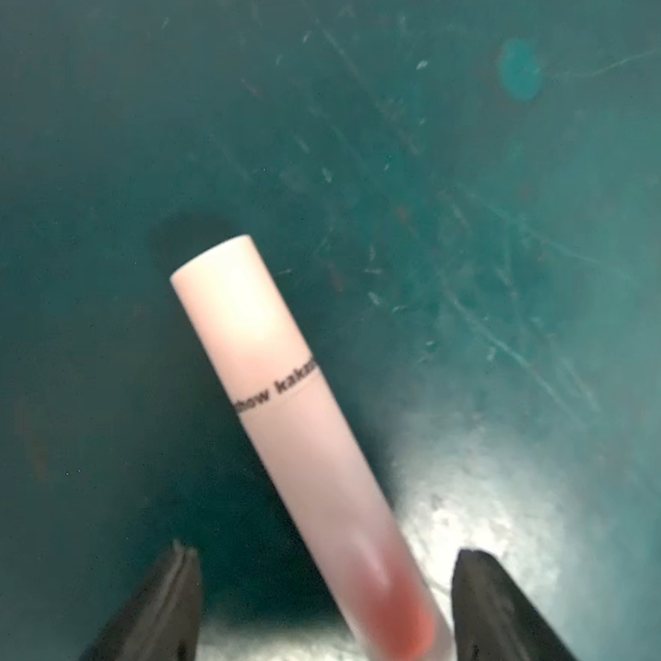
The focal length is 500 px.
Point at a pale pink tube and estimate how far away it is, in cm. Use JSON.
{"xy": [283, 401], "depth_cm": 9.9}
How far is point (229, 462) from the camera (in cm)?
11.2
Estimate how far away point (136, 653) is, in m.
0.069
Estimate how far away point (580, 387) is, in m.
0.125
